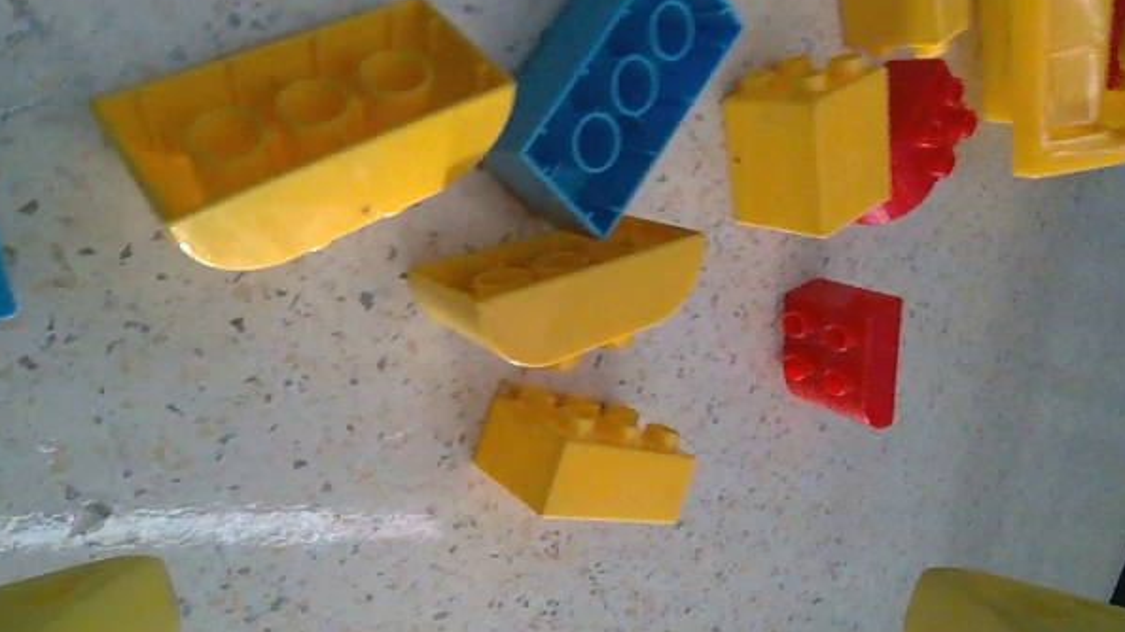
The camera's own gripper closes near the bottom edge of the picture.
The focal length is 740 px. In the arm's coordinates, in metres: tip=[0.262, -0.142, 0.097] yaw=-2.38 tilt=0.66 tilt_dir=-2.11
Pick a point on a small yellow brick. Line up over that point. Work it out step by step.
Small yellow brick: at (586, 456)
Going straight down, the gripper lands at: (301, 392)
Offset right in the image ≈ 0.054 m
Offset up in the image ≈ -0.019 m
Image right, in the arm's axes = (cos(yaw), sin(yaw)) = (cos(-2.38), sin(-2.38)) = (-0.724, -0.690)
Image up, in the arm's axes = (-sin(yaw), cos(yaw)) = (0.690, -0.724)
Move = offset right * image right + offset up * image up = 0.054 * (-0.724, -0.690) + (-0.019) * (0.690, -0.724) = (-0.052, -0.024) m
New position = tip + move = (0.262, -0.142) + (-0.052, -0.024) = (0.210, -0.166) m
Length of the move = sqrt((-0.052)^2 + (-0.024)^2) = 0.057 m
Lined up already (within 0.02 m)? 0.057 >= 0.02, so no
